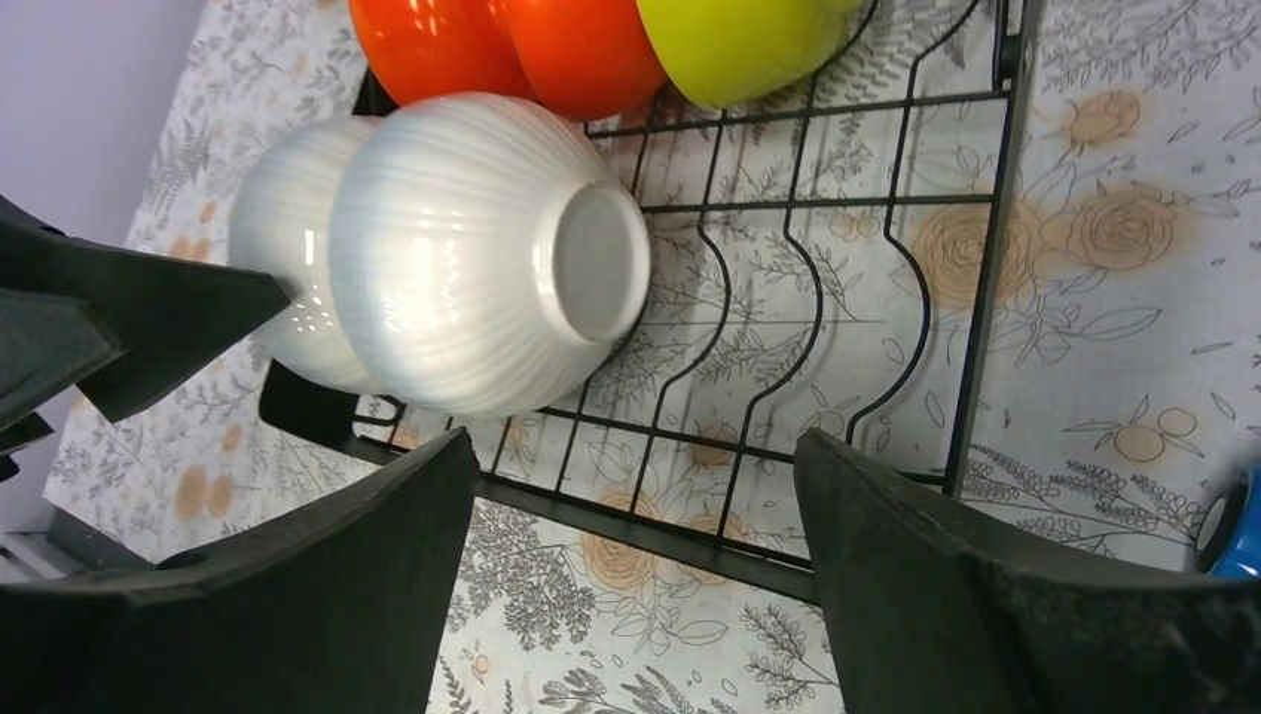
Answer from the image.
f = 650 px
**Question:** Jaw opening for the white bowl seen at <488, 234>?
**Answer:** Close to 4.1 inches.

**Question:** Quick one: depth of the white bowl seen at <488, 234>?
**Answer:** Around 7.4 inches.

